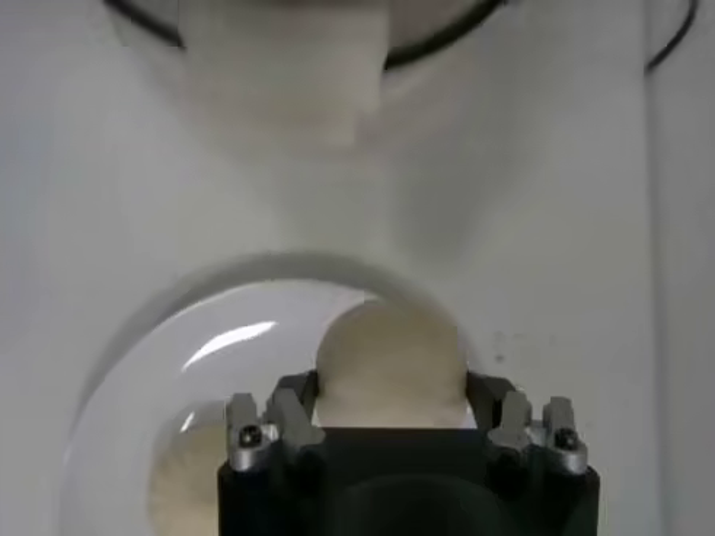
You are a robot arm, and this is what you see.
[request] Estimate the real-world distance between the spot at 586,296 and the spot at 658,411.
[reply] Around 4 inches
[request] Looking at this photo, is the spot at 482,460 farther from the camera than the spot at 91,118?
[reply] No
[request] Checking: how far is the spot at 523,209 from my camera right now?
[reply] Around 17 inches
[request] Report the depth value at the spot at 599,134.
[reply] Around 18 inches
